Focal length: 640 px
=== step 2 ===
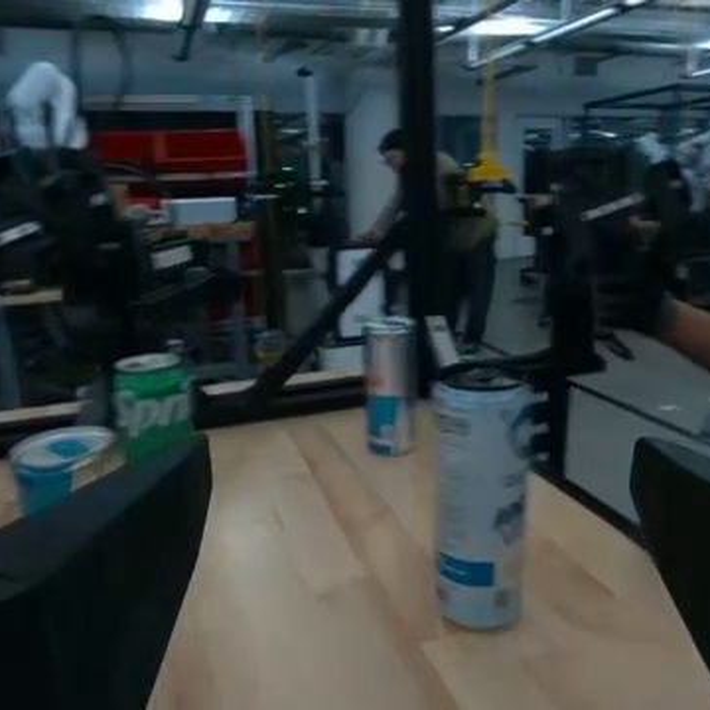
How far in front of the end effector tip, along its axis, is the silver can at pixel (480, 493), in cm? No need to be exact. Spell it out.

Twenty-two centimetres.

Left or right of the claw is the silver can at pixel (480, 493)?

Right.

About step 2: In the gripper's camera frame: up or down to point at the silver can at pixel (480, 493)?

Down.

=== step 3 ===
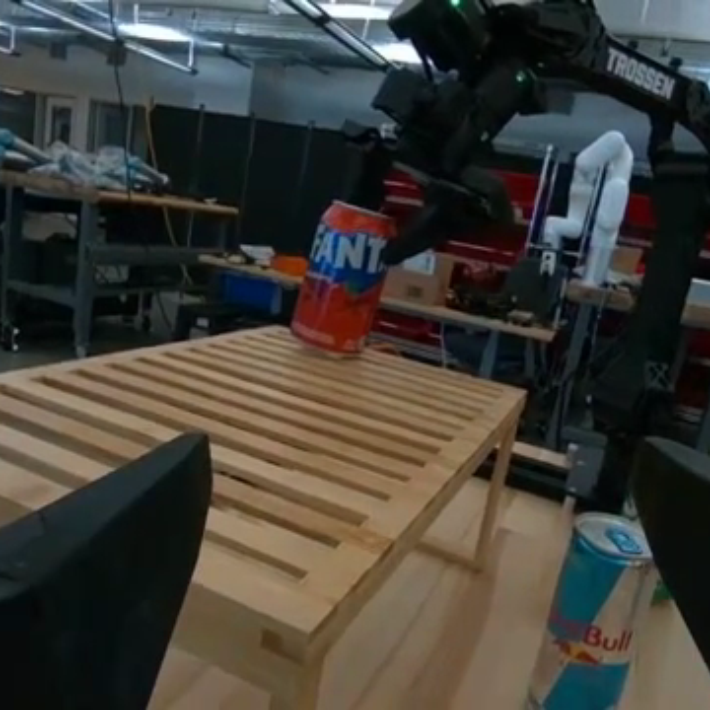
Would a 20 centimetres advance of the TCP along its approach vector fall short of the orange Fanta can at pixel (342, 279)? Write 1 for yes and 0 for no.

1

